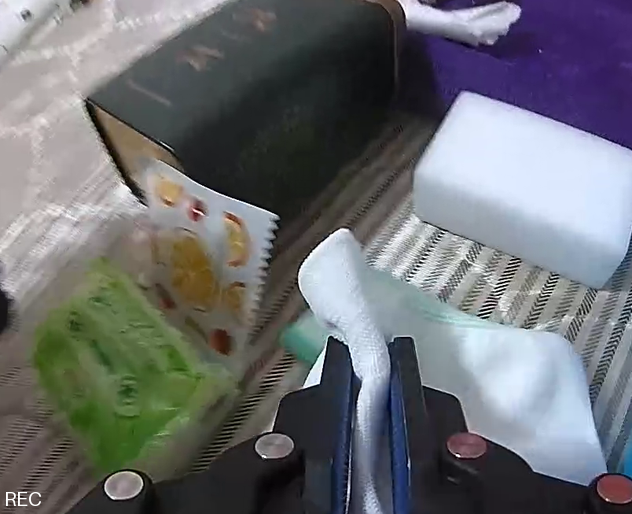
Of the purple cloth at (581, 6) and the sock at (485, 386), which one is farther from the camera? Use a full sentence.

Ranking the sock at (485, 386) and the purple cloth at (581, 6) by depth, the farther comes out as the purple cloth.

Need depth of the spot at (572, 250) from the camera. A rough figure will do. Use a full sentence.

From the viewpoint of this photo, the spot at (572, 250) is 0.15 m away.

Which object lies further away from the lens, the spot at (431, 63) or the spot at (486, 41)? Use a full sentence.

Of the spot at (431, 63) and the spot at (486, 41), the more remote from the camera is the spot at (486, 41).

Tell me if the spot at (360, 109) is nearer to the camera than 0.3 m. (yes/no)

Yes.

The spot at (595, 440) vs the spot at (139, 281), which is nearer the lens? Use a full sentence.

Of the spot at (595, 440) and the spot at (139, 281), the lower depth value goes to the spot at (595, 440).

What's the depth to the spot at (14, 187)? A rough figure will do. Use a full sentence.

The spot at (14, 187) appears at a camera distance of 0.25 m.

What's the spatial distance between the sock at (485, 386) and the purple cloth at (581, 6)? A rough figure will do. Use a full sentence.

distance from the sock at (485, 386) to the purple cloth at (581, 6) is roughly 0.28 m

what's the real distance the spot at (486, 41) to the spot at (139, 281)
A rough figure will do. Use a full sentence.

In the real scene, the spot at (486, 41) and the spot at (139, 281) are separated by 0.21 m, point to point.

